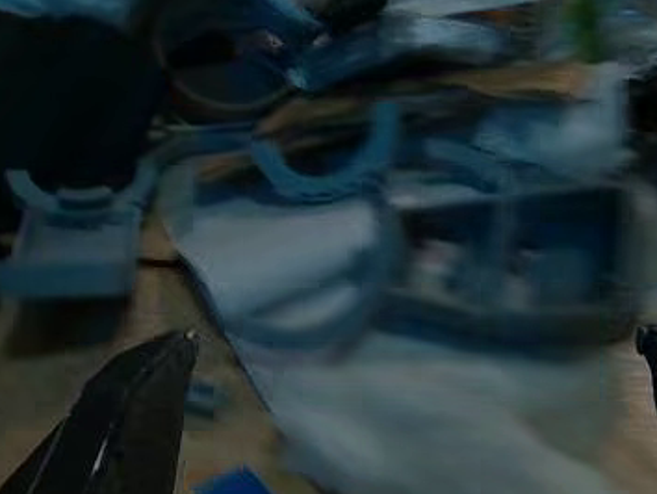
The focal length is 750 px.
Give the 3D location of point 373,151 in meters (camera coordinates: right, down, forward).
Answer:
(0.018, -0.038, 0.299)

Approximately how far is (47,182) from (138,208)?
0.053 meters

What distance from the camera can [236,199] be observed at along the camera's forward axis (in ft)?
0.990

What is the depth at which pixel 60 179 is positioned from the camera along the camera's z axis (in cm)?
33.6

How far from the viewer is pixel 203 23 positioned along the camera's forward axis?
1.222 ft

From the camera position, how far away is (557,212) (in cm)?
24.9

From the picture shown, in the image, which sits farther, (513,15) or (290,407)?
(513,15)

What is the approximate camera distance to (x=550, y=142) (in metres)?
0.284

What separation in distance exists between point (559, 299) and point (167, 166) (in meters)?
0.184

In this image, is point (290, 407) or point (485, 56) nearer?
point (290, 407)

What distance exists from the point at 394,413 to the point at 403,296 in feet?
0.158

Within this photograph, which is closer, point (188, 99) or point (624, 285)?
point (624, 285)

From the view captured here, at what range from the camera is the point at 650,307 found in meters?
0.239

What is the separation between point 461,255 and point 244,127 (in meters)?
0.141

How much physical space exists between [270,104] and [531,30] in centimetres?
12.3

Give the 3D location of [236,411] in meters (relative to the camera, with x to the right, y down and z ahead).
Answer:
(-0.027, 0.049, 0.228)

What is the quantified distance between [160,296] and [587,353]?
14.8cm

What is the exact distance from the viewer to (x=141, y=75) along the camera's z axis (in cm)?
34.6

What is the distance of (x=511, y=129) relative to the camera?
0.291m

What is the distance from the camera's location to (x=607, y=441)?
0.198m

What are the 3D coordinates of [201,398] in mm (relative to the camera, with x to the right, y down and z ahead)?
(-39, 47, 235)
